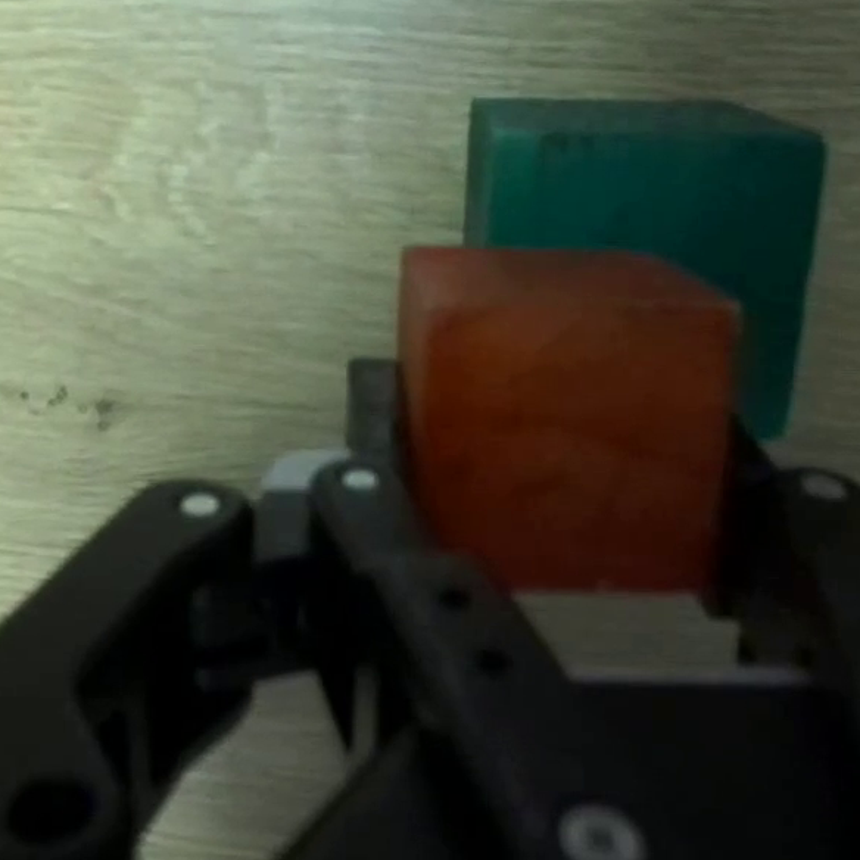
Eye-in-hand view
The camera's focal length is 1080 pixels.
Prompt: From this view, does the orange block at x=564, y=343 appear narrower than 2.2cm? Answer in JSON.
Response: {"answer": false}

Prompt: how far and which way, in camera directions (left/right, up/down, forward/back), is the orange block at x=564, y=343 from the green block at x=682, y=181? Answer in centimetres. Count left and down and forward as positive. Answer in JSON.
Response: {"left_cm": 2.4, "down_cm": 2.4, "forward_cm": -2.6}

